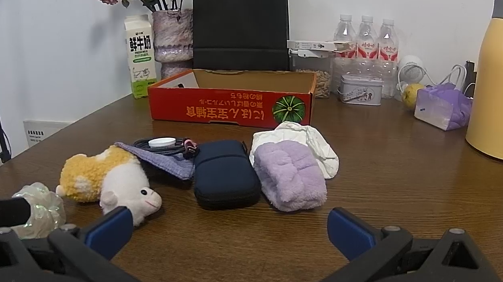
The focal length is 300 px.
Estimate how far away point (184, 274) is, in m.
0.23
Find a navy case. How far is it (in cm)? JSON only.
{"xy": [226, 181], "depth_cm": 32.3}
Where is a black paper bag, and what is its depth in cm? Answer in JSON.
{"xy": [240, 13], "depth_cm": 71.6}
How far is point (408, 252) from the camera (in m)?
0.08
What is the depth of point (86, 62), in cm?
101.1
